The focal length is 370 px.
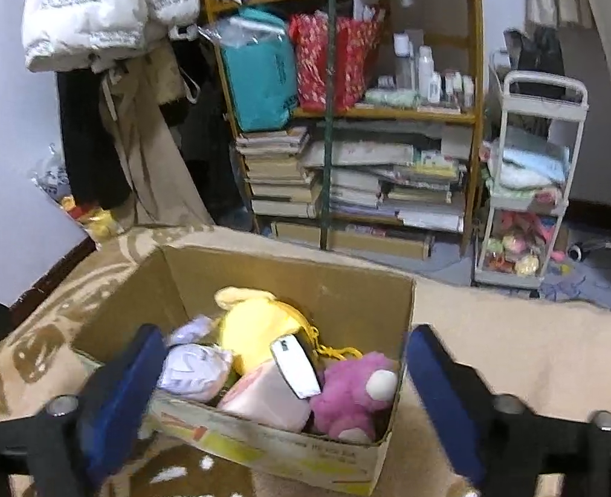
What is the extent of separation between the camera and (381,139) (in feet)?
3.255

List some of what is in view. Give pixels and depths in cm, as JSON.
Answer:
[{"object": "pink plush bear", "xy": [350, 394], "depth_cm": 22.4}, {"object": "pale pink soft block", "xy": [263, 400], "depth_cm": 23.6}, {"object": "open cardboard box", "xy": [287, 451], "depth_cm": 20.8}, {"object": "lavender plush", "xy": [193, 367], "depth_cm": 25.2}, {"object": "yellow plush", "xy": [254, 321], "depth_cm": 30.5}]

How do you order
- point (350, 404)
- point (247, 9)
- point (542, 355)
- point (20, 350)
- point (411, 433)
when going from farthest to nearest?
point (247, 9) > point (20, 350) > point (542, 355) > point (411, 433) > point (350, 404)

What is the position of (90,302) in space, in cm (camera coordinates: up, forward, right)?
(-7.7, 44.6, -29.1)

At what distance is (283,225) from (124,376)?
1.129 metres

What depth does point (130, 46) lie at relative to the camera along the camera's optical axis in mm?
667

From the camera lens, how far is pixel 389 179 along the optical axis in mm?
1016

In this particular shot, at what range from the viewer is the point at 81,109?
0.843m

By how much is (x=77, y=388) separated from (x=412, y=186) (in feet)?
3.073

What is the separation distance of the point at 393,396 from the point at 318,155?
882 mm

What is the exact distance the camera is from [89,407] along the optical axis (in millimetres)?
67

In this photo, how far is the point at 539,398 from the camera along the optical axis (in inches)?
10.98

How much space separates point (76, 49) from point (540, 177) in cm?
103.0

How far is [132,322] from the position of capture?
31.6cm

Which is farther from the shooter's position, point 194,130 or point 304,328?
point 194,130

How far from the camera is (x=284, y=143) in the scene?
989 mm

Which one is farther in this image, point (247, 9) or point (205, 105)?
point (205, 105)

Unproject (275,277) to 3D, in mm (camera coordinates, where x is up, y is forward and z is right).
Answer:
(-25, 320, -25)
